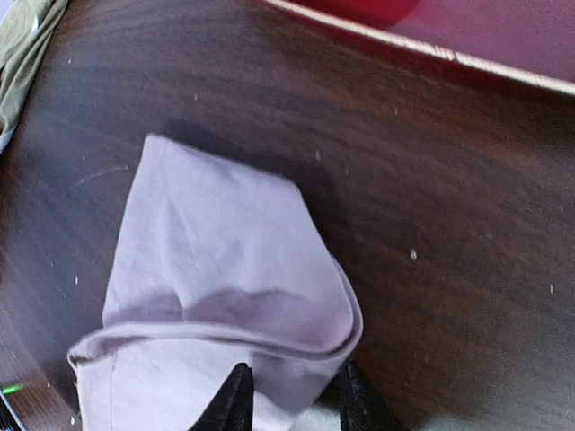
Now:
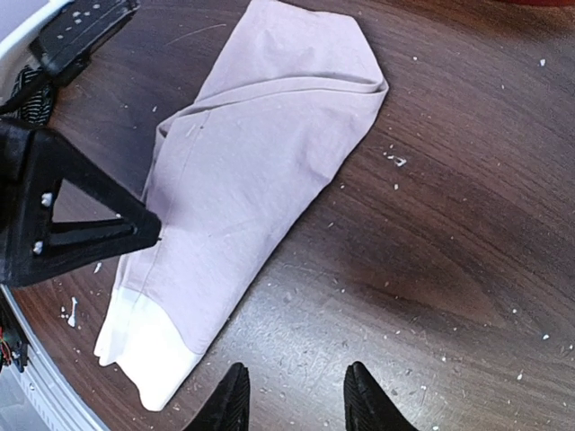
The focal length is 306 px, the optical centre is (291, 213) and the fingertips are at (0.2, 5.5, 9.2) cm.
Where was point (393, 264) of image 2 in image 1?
out of view
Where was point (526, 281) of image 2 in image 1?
out of view
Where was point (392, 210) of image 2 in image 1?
out of view
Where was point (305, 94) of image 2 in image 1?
[231, 343]
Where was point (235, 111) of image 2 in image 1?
[147, 351]
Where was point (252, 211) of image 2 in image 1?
out of view
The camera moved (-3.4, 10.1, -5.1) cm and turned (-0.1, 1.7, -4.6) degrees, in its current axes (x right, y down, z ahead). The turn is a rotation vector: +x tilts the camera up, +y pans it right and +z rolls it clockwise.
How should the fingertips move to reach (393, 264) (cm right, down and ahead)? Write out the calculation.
In image 1: out of view, so can't triangulate
Estimated depth ~ 14.0 cm
Right of the camera ~ 4.9 cm
Down from the camera ~ 2.4 cm
From the fingertips = (right, down, depth) - fingertips = (4.9, 2.4, 14.0) - (0.2, 5.5, 9.2) = (4.7, -3.1, 4.8) cm
If I closed now, would that point be between the fingertips? no
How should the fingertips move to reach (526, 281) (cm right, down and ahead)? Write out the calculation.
In image 1: out of view, so can't triangulate
Estimated depth ~ 11.8 cm
Right of the camera ~ 11.7 cm
Down from the camera ~ 3.4 cm
From the fingertips = (right, down, depth) - fingertips = (11.7, 3.4, 11.8) - (0.2, 5.5, 9.2) = (11.5, -2.1, 2.6) cm
If I closed now, would that point be between the fingertips? no
